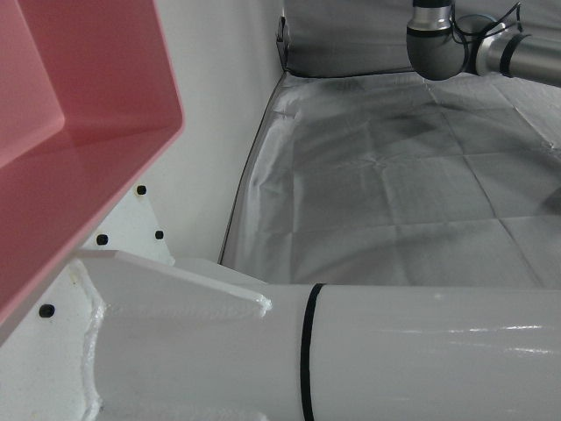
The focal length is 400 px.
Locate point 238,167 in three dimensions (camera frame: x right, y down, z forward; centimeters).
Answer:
(-8.3, -8.2, 78.4)

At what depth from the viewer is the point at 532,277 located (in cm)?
59.7

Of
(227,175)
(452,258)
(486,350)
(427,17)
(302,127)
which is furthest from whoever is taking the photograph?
(302,127)

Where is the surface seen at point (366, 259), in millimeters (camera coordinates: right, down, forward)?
(136, 79, 649)

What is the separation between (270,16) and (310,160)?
0.487 m

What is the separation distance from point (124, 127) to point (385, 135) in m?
0.722

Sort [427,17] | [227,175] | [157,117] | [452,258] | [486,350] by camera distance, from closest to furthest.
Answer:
[486,350] → [157,117] → [452,258] → [227,175] → [427,17]

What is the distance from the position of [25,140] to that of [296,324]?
0.803ft

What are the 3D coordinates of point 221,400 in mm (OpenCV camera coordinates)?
(-46, 144, 307)

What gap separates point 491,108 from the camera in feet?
3.297

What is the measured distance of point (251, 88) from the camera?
890 millimetres

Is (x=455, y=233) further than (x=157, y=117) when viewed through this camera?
Yes

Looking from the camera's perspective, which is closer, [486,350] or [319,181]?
[486,350]

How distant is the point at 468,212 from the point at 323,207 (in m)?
0.255

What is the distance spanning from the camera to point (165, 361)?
12.57 inches

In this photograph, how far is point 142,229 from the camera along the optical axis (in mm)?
414

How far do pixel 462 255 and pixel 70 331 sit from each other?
1.819 ft

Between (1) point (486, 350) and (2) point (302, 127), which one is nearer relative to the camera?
(1) point (486, 350)

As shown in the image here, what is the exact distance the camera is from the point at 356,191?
786 mm

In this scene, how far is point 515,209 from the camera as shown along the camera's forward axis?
71.3cm

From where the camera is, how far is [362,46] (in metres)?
1.278

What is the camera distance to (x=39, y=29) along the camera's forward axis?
29.5 centimetres

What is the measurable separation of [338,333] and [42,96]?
0.291 meters
